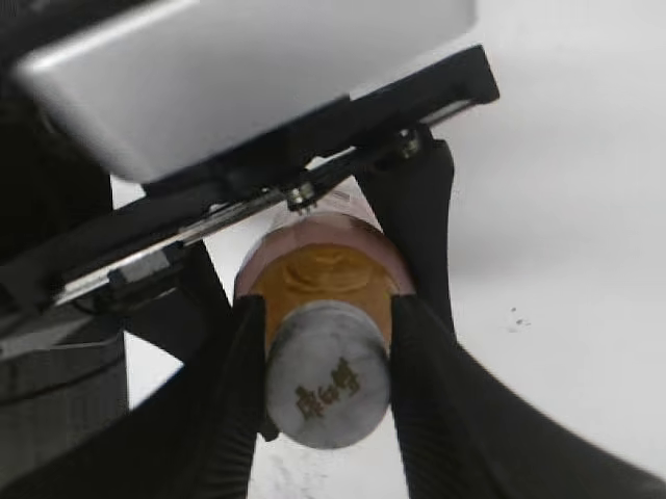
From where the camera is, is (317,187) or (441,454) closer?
(441,454)

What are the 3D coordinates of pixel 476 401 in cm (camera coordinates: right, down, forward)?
(2.1, 2.6, 7.7)

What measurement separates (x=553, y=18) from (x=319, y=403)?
0.995 feet

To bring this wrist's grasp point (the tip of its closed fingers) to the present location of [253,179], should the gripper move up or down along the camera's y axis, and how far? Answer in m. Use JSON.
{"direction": "up", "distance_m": 0.037}

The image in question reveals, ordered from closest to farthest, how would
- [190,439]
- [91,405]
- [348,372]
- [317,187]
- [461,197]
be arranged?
[190,439], [348,372], [317,187], [461,197], [91,405]

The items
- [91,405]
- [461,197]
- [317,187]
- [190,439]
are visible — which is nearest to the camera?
[190,439]

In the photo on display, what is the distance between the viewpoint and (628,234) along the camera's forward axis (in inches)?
13.23

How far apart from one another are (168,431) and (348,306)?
49 mm

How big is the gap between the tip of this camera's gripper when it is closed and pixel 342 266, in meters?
0.022

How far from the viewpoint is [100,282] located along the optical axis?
0.438ft

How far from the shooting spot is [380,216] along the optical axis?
154mm

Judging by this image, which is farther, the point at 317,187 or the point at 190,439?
the point at 317,187

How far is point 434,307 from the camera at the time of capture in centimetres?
15.9

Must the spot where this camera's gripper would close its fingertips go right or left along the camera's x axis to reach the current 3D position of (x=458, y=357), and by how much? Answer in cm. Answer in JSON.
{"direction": "right", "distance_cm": 2.3}

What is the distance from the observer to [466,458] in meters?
0.062

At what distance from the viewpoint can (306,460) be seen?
34.0 cm

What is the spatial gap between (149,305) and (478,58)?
10.7cm

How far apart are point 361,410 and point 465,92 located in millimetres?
85

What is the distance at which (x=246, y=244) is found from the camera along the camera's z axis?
1.056ft

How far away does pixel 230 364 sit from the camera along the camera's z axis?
0.088 m

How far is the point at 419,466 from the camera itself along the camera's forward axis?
0.297ft

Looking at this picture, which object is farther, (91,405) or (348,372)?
(91,405)

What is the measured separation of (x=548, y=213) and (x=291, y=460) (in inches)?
9.17

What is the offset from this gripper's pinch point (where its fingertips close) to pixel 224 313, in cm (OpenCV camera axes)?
(-3.2, 0.0, 3.3)

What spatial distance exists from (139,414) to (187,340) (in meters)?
0.069

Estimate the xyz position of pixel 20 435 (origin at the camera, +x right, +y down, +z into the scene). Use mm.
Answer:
(-665, 434, 1083)

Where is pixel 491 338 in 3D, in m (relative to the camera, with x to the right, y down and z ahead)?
(0.103, 0.072, 0.339)
